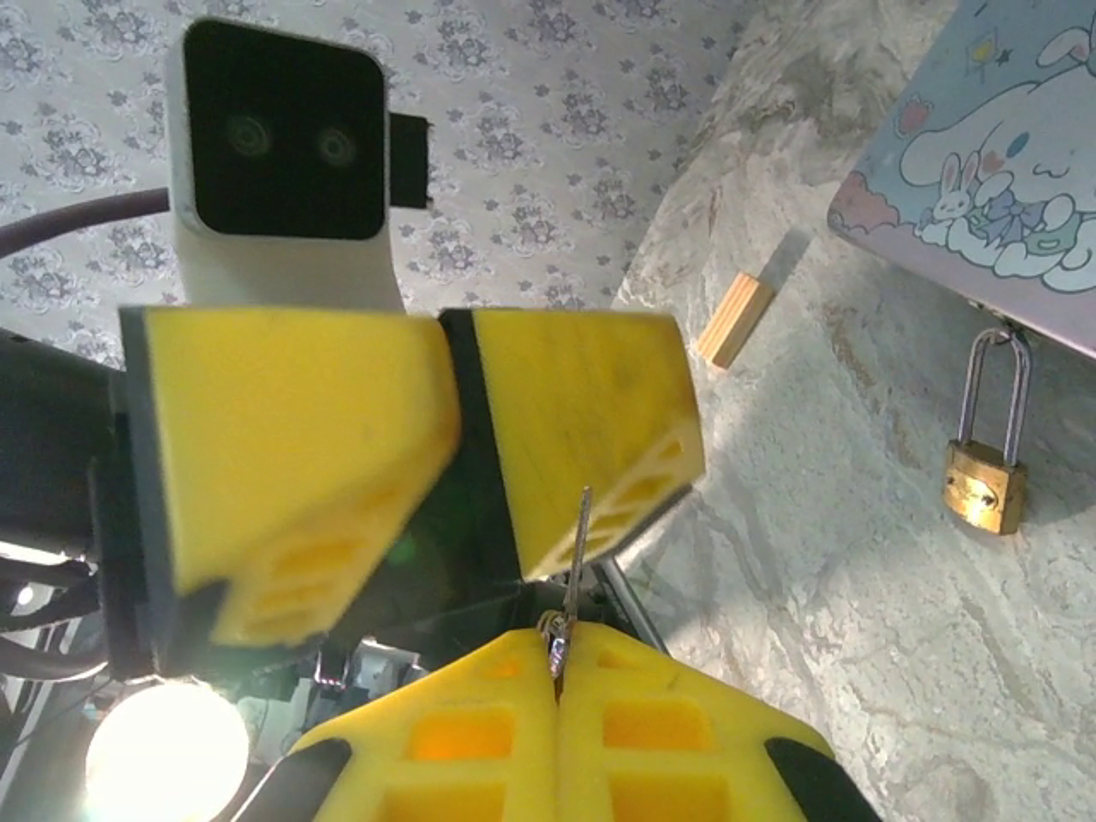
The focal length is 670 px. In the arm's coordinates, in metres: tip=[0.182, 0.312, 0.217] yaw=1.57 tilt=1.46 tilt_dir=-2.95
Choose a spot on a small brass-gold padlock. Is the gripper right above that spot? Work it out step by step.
Small brass-gold padlock: pixel (983, 478)
Where the gripper would land: (557, 664)
Gap right in the picture ~ 0.006 m
Gap up in the picture ~ 0.119 m
Picture right, in the arm's axes = (cos(yaw), sin(yaw)) = (cos(1.57), sin(1.57)) = (0.001, 1.000)
Picture up, in the arm's axes = (-sin(yaw), cos(yaw)) = (-1.000, 0.001)
Move = gap right * picture right + gap up * picture up = 0.006 * (0.001, 1.000) + 0.119 * (-1.000, 0.001) = (-0.119, 0.006) m
New position = tip + move = (0.182, 0.312) + (-0.119, 0.006) = (0.063, 0.318) m
Distance to move = sqrt((-0.119)**2 + 0.006**2) = 0.119 m
Lined up (within 0.02 m)? 0.119 >= 0.02, so no
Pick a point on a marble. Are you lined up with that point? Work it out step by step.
Marble: pixel (816, 581)
Where the gripper would land: (557, 664)
Gap right in the picture ~ -0.089 m, ignoring height (the point only appears right of the landing spot because of the viewpoint)
Gap up in the picture ~ 0.146 m
Picture right, in the arm's axes = (cos(yaw), sin(yaw)) = (cos(1.57), sin(1.57)) = (0.001, 1.000)
Picture up, in the arm's axes = (-sin(yaw), cos(yaw)) = (-1.000, 0.001)
Move = gap right * picture right + gap up * picture up = -0.089 * (0.001, 1.000) + 0.146 * (-1.000, 0.001) = (-0.146, -0.089) m
New position = tip + move = (0.182, 0.312) + (-0.146, -0.089) = (0.036, 0.223) m
Distance to move = sqrt((-0.146)**2 + (-0.089)**2) = 0.171 m
Lined up (within 0.02 m)? 0.171 >= 0.02, so no
